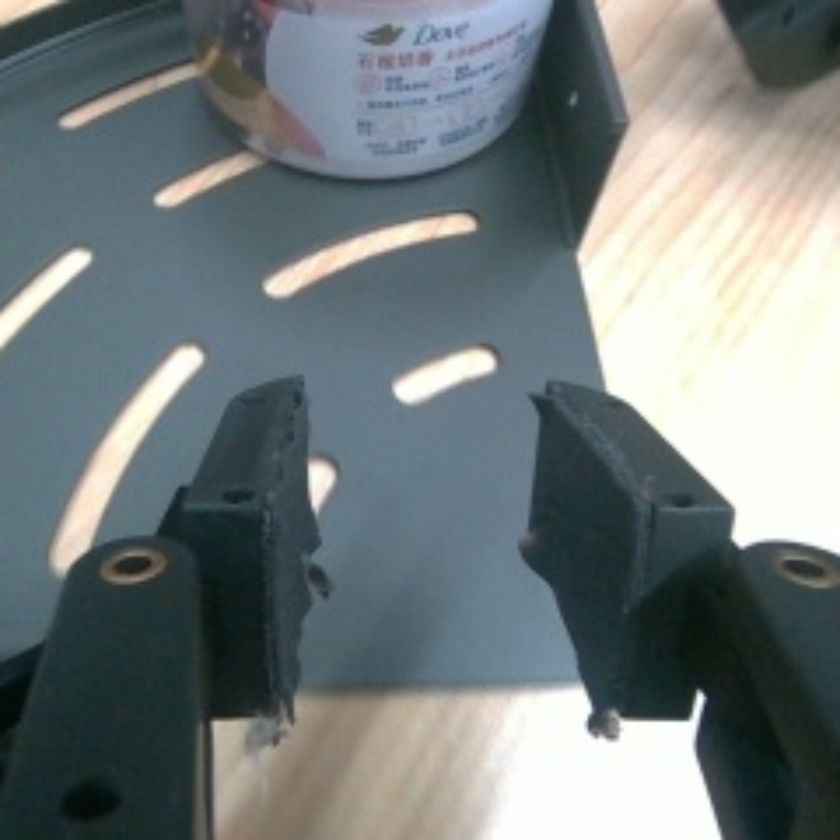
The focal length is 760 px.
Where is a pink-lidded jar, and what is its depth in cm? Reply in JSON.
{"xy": [365, 89], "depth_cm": 16.8}
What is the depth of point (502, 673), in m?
0.137
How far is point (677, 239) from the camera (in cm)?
19.1
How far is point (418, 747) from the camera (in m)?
0.132
